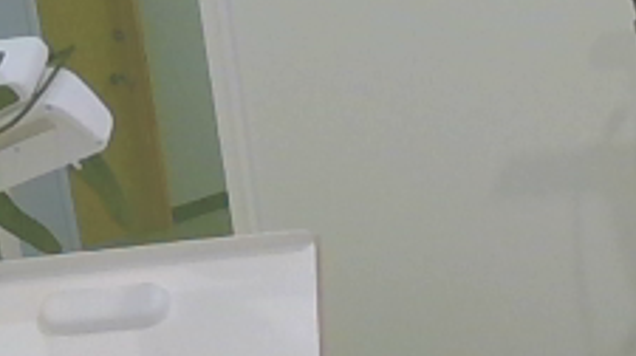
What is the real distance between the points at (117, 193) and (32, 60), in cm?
15.8
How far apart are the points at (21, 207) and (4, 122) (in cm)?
13.1
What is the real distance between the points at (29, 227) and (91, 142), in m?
0.140
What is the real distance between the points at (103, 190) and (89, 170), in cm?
2.5
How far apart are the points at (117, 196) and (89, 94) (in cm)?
11.2
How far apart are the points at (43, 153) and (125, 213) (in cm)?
10.1
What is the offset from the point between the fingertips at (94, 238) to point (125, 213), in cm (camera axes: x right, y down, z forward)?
3.5, -2.2, -3.4
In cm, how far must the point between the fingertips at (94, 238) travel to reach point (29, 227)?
6.1
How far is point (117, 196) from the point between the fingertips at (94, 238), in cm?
6.5
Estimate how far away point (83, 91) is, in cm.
94.2
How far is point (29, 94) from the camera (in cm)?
90.4
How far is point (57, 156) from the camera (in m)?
0.970
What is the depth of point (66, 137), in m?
0.952
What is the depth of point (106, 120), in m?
0.955
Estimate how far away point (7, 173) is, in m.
0.990
